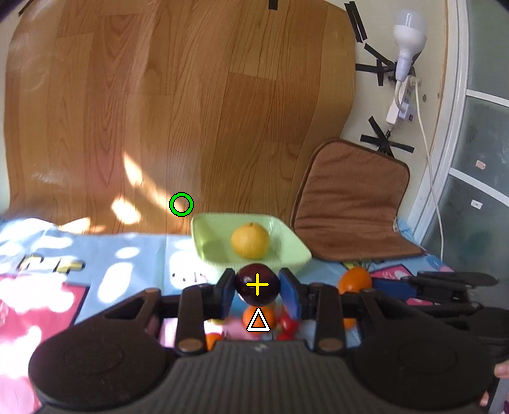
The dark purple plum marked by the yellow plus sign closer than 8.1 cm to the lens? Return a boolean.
false

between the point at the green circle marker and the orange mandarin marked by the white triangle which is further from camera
Farther: the point at the green circle marker

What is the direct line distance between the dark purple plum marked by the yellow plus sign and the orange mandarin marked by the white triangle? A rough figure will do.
Estimated: 15 cm.

